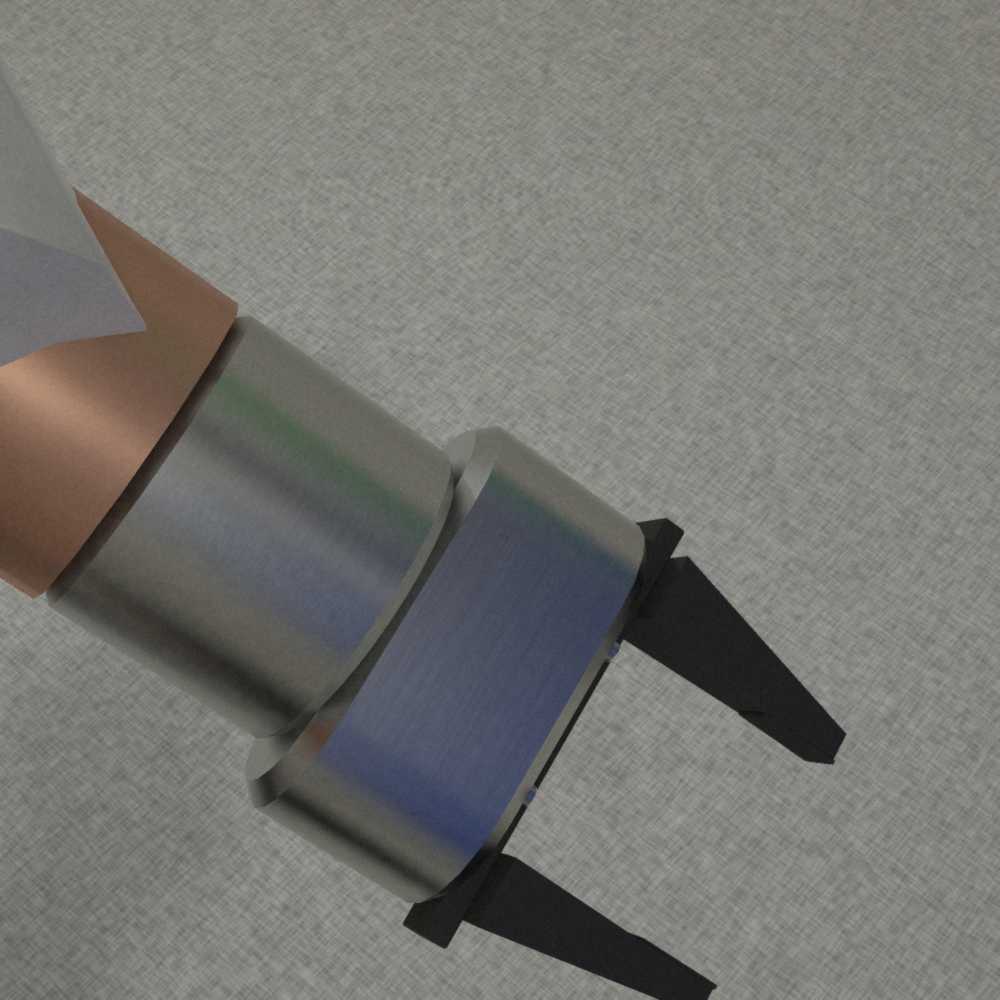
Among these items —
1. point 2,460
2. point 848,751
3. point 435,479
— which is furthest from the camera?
point 848,751

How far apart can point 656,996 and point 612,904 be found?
2.622 ft

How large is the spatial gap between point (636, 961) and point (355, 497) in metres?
0.117

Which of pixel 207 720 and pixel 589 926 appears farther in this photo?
pixel 207 720

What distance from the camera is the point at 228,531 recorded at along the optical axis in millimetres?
308

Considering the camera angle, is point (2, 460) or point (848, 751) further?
point (848, 751)

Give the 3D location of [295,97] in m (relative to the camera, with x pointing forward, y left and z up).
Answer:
(1.551, 0.186, 0.366)

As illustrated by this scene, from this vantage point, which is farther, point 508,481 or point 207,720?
point 207,720

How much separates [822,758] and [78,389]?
0.182 meters

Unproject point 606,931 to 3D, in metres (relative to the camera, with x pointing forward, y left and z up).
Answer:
(0.351, -0.022, -0.089)

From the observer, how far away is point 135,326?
30.5 centimetres

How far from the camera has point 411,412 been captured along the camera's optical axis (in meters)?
1.358

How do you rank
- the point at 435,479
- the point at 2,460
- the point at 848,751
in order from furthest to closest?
1. the point at 848,751
2. the point at 435,479
3. the point at 2,460

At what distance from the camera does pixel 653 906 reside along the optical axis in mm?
1136

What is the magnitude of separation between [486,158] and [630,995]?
2.452 ft

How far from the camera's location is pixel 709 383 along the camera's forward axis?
1.371 meters

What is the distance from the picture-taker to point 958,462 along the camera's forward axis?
1.327m

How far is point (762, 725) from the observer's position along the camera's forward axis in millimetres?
381

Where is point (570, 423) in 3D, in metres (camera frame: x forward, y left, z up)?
(1.351, -0.056, 0.061)

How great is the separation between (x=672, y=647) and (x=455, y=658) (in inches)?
2.30

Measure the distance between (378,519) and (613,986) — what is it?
85.5 cm

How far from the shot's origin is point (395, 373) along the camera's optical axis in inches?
54.32

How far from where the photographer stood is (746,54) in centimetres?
157.6
